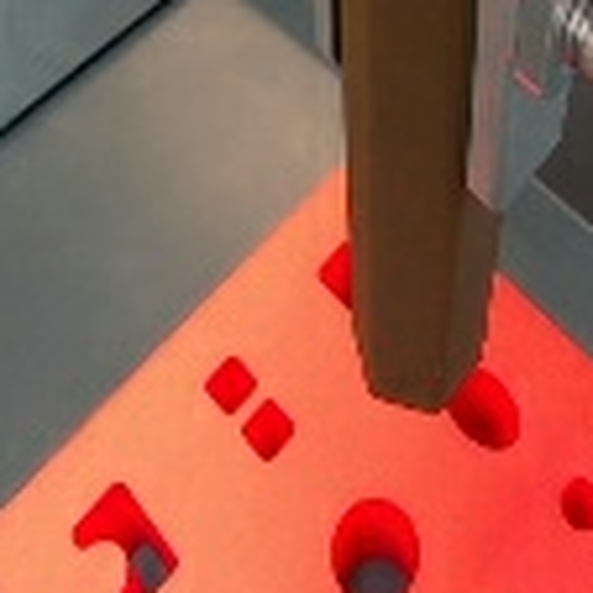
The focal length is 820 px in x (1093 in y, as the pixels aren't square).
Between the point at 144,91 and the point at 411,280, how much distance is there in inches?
15.38

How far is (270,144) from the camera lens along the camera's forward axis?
50.3cm

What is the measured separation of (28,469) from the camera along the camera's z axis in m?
0.422

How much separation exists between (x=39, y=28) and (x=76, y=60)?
0.026m

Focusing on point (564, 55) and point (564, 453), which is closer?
point (564, 55)

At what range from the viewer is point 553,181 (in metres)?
0.463

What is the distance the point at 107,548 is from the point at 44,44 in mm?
281

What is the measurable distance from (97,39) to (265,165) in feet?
0.452

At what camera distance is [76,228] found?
487mm

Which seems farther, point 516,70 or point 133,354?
point 133,354

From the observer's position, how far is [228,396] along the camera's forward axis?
390 millimetres

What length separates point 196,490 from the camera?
1.162 feet

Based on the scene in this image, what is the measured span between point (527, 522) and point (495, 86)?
235 mm

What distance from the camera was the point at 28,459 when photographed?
42.4 centimetres

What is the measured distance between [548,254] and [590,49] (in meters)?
0.351

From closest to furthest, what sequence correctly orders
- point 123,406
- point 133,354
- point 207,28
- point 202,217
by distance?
point 123,406 → point 133,354 → point 202,217 → point 207,28

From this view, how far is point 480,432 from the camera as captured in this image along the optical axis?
399 mm

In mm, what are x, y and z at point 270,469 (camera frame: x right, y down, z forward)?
(-10, 55, 355)

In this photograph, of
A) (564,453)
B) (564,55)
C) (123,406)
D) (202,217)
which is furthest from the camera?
(202,217)

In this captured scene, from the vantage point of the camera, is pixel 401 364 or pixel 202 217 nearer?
pixel 401 364

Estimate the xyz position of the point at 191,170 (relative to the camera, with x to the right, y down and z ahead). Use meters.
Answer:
(-0.061, -0.057, 0.498)

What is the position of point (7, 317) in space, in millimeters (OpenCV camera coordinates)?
(-154, 8, 462)

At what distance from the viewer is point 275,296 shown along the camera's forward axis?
0.393 m
